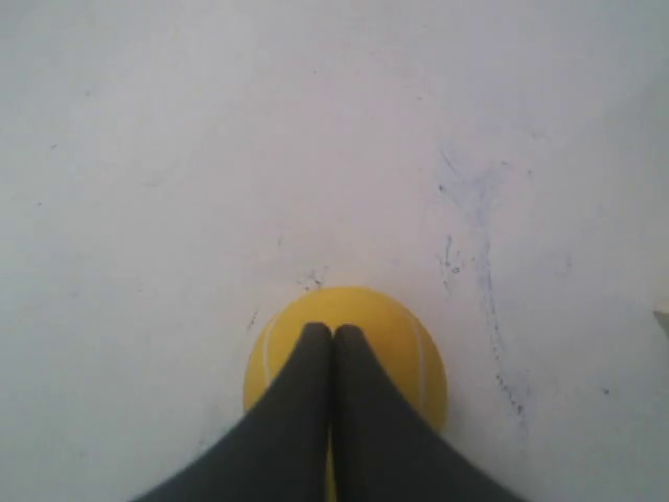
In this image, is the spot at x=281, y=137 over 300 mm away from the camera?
No
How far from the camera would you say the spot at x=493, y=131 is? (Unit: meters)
The camera is 0.174 m from the spot at x=493, y=131.
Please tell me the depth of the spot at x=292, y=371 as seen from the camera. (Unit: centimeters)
Close to 9.3 cm.
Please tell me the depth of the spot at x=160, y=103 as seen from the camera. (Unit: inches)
I'd say 6.9 in.
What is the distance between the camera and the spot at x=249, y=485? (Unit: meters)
Its depth is about 0.060 m.
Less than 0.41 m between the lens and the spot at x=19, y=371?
Yes
